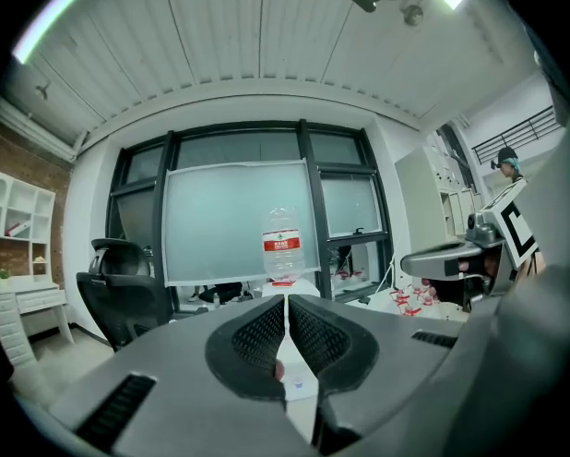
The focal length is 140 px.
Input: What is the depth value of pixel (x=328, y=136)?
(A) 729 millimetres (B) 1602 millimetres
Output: B
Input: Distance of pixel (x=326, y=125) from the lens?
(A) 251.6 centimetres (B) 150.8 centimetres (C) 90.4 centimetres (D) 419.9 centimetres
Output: B
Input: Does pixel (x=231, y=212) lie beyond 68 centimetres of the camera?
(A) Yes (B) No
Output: A
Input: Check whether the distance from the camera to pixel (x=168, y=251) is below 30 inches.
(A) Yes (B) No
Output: B
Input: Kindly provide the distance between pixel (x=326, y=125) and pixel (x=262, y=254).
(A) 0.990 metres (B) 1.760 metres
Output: B
